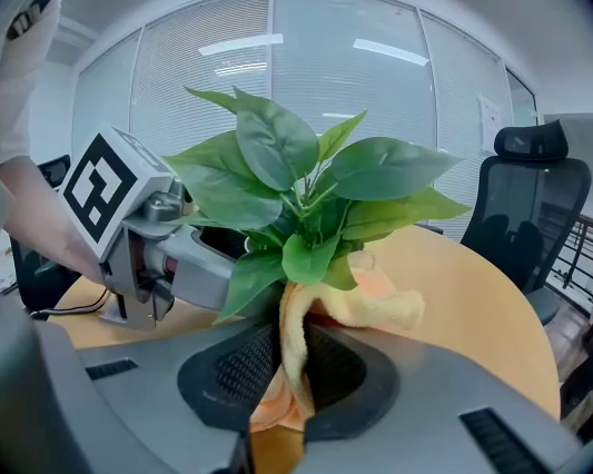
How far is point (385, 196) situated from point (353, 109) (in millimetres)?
1077

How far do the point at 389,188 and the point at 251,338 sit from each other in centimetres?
11.7

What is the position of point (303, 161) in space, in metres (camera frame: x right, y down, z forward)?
(0.005, -0.052, 0.110)

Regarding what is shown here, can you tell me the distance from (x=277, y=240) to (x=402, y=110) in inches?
50.28

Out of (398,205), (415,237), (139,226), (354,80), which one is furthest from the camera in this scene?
(354,80)

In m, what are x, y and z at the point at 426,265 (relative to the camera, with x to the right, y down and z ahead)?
(0.281, 0.063, 0.312)

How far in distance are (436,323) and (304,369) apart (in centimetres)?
20.1

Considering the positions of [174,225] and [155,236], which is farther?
[174,225]

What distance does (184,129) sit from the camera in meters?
0.85

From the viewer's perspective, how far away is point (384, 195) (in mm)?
99

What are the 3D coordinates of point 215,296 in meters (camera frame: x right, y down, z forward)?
(-0.050, 0.037, 0.095)

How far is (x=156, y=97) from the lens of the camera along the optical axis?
2.460 ft

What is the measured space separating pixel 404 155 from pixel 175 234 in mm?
167

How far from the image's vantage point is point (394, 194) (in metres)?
0.10

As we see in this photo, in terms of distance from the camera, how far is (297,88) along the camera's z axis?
786 mm

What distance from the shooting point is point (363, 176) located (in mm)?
103

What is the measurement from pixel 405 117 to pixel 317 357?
131.9 cm

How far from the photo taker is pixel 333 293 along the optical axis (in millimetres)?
97

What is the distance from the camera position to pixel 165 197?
0.11m

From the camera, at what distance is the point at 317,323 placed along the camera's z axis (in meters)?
0.09

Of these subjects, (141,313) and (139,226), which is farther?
(141,313)

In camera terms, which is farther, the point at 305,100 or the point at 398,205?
the point at 305,100

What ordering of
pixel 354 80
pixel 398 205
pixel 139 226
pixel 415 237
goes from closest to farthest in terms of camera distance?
pixel 139 226
pixel 398 205
pixel 415 237
pixel 354 80
